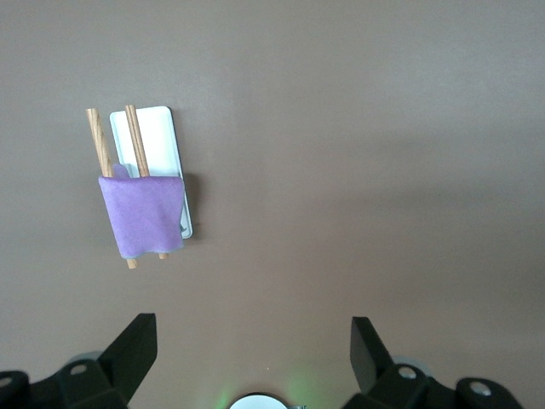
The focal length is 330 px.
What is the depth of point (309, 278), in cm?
64.2
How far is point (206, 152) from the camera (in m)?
0.58
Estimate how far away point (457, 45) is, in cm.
53.0
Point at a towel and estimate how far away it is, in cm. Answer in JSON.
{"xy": [145, 206], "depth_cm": 49.1}
